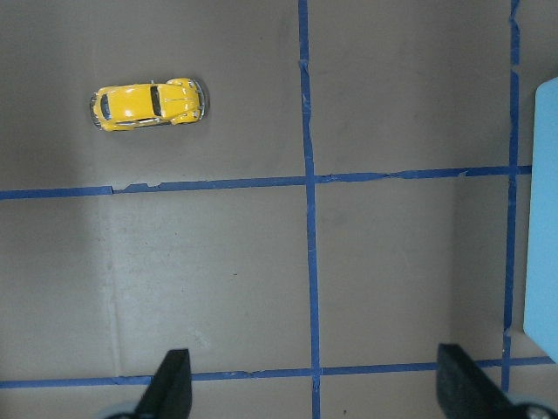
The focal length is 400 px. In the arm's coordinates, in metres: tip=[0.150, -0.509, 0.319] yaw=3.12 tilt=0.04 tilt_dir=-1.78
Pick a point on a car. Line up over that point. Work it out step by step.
Car: pixel (120, 108)
Spot straight below the gripper: (291, 241)
Gap right in the image ≈ -0.183 m
Gap up in the image ≈ 0.155 m
Image right, in the arm's axes = (cos(yaw), sin(yaw)) = (cos(3.12), sin(3.12)) = (-1.000, 0.022)
Image up, in the arm's axes = (-sin(yaw), cos(yaw)) = (-0.022, -1.000)
Move = gap right × image right + gap up × image up = -0.183 × (-1.000, 0.022) + 0.155 × (-0.022, -1.000) = (0.180, -0.159) m
Target = tip + move = (0.150, -0.509) + (0.180, -0.159) = (0.330, -0.668) m
Distance to move = √(0.180² + (-0.159)²) = 0.240 m
Already lined up (within 0.02 m)? 0.240 ≥ 0.02, so no
